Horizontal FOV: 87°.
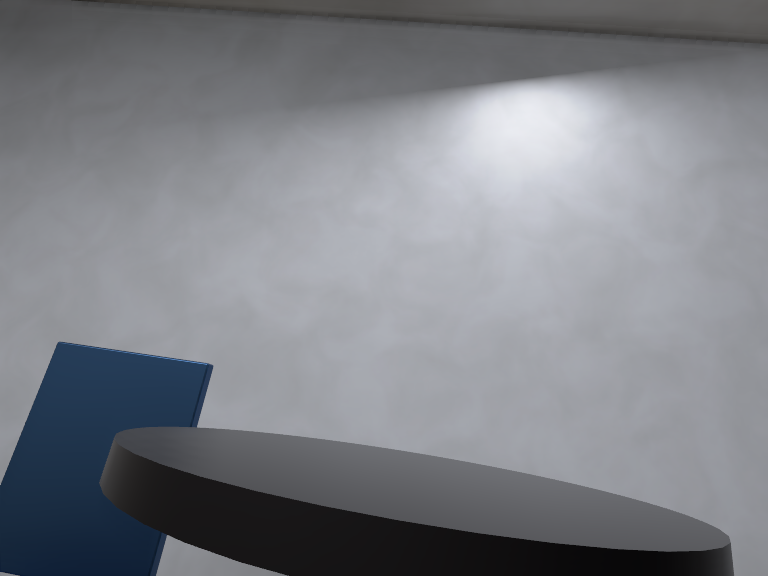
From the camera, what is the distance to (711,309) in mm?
1851

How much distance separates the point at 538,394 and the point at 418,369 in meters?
0.529

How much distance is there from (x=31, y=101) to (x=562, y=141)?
10.192ft

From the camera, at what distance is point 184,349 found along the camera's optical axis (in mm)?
1910

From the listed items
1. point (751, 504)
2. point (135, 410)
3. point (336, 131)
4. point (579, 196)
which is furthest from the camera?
point (336, 131)

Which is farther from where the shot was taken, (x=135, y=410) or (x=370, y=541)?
(x=135, y=410)

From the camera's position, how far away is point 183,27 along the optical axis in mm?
2587

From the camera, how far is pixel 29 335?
1.969 metres

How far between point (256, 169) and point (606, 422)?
2.094m

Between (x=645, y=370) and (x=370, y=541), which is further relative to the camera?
(x=645, y=370)

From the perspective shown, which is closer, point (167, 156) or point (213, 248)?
point (213, 248)

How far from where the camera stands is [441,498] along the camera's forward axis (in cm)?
34.6

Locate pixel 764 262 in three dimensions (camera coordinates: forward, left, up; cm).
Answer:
(191.0, -178.6, 12.0)

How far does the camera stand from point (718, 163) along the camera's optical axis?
2090 mm

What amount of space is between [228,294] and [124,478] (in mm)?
1751

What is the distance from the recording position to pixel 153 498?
0.296 m

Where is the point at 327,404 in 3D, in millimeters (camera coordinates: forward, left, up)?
(1798, 250, -515)

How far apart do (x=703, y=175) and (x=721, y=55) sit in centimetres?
83.6

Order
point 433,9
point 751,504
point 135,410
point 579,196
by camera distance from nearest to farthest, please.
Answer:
1. point 135,410
2. point 751,504
3. point 579,196
4. point 433,9

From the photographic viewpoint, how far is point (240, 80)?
2423 millimetres

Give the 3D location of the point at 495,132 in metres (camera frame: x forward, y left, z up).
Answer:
(2.217, -0.607, 0.847)

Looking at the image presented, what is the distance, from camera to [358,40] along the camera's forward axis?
2480mm

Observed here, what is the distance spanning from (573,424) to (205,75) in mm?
2737
